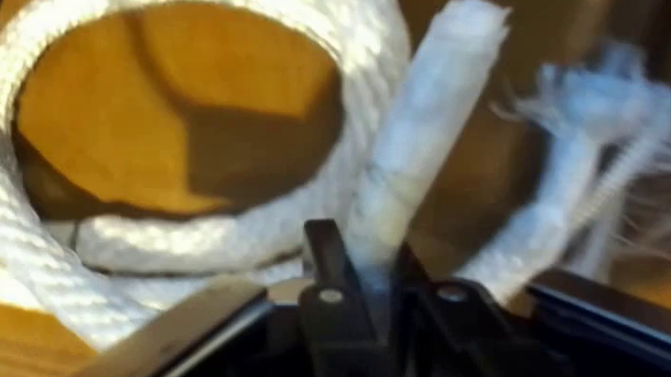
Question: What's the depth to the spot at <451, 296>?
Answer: Approx. 0.135 meters.

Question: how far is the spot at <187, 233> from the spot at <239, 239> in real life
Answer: Approx. 0.018 meters.

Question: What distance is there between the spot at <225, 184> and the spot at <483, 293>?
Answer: Approx. 0.114 meters.

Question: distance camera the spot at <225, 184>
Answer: Approx. 0.230 meters.

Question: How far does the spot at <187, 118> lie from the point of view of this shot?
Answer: Approx. 0.223 meters.

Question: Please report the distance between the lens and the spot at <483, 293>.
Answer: Approx. 0.139 meters.

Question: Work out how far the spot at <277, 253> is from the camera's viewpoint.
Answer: Approx. 0.222 meters.

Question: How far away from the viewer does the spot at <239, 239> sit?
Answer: Approx. 0.223 meters.

